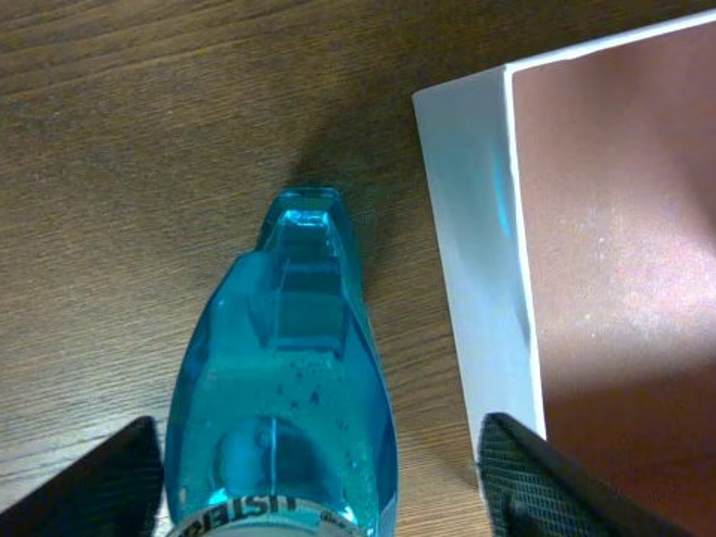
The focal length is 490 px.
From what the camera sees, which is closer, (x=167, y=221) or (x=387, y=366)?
(x=167, y=221)

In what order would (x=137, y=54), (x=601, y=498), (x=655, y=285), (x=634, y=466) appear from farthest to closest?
(x=634, y=466)
(x=655, y=285)
(x=137, y=54)
(x=601, y=498)

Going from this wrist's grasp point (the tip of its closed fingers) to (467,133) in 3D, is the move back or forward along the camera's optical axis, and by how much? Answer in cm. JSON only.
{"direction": "forward", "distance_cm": 3.2}

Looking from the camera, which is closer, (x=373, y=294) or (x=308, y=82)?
(x=308, y=82)

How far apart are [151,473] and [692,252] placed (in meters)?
0.22

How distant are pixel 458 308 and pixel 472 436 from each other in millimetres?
74

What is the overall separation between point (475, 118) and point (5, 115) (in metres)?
0.18

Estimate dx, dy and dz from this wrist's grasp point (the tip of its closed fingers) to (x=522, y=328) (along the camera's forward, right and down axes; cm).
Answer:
(1.9, 4.5, -2.0)

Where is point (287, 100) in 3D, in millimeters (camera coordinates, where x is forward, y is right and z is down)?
(182, -27, -64)

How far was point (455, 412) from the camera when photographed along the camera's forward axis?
0.23 metres

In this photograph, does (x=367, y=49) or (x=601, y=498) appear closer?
(x=601, y=498)

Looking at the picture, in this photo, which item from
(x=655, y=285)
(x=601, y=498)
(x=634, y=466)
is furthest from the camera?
(x=634, y=466)

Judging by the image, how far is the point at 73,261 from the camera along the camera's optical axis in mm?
195

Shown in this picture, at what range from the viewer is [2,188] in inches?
7.28

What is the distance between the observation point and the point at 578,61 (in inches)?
7.20

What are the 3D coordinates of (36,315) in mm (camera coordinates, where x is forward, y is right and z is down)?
(201, -140, 20)

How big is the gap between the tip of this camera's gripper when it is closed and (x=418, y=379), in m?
0.13

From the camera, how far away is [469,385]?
0.665 feet

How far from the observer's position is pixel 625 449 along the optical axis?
0.23m

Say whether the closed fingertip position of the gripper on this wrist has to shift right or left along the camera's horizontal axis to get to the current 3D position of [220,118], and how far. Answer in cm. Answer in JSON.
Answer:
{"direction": "left", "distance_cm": 4.6}

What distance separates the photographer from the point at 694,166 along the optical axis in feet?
0.65

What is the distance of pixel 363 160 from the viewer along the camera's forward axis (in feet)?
0.63

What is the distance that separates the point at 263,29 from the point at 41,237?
0.12m

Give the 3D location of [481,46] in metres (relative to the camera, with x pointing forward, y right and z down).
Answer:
(0.182, 0.045, -0.082)

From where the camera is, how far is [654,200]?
20.0 cm

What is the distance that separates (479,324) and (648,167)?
4.02 inches

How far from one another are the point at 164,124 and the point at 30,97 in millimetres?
52
